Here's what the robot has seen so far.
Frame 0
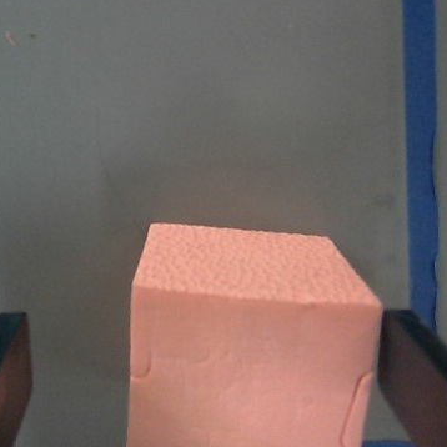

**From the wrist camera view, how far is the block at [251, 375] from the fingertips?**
0.022 metres

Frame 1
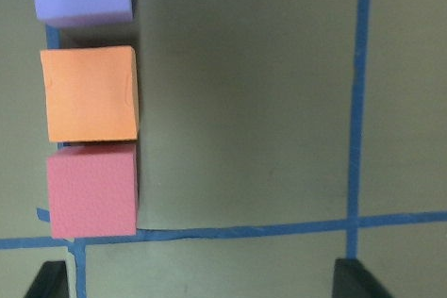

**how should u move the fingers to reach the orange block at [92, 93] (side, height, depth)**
left 0.067 metres, up 0.053 metres, forward 0.151 metres

